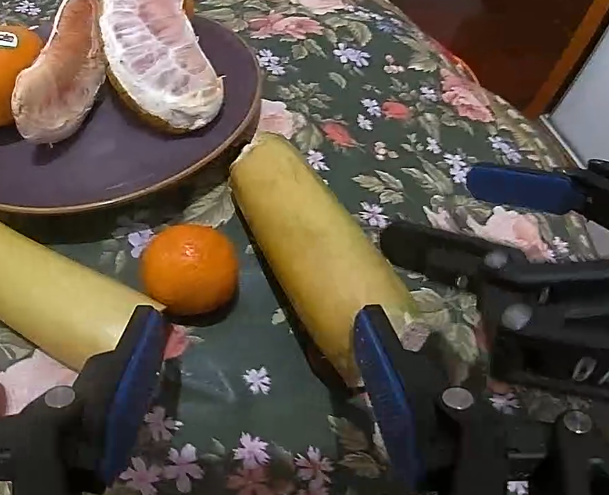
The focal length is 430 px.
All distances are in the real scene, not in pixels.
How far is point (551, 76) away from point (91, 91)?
4.427ft

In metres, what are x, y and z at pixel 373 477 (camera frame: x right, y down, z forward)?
(0.027, 0.086, 0.142)

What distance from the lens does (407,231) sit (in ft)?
0.474

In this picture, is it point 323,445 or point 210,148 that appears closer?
point 323,445

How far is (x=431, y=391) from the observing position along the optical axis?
0.085m

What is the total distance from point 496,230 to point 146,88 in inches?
8.58

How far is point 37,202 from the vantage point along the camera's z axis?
157 mm

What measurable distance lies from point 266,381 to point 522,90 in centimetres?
174.8

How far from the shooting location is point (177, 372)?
0.492 feet

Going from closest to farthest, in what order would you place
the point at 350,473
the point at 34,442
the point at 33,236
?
the point at 34,442 → the point at 350,473 → the point at 33,236

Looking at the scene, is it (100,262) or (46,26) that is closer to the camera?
(100,262)

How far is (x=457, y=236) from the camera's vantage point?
132 millimetres

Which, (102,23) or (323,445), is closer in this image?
(323,445)

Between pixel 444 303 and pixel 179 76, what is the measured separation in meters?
0.169

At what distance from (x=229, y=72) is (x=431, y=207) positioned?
140 mm

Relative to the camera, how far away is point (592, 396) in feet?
0.282

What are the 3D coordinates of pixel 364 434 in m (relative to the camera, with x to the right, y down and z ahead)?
(0.024, 0.072, 0.152)

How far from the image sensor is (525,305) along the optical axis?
9.4 centimetres

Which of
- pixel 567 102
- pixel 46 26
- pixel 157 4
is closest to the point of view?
pixel 157 4

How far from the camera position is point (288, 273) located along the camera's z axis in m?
0.158

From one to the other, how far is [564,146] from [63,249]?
1.436m

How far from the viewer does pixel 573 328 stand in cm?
8.7

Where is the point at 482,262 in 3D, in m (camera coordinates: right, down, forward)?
(0.053, 0.005, 0.119)
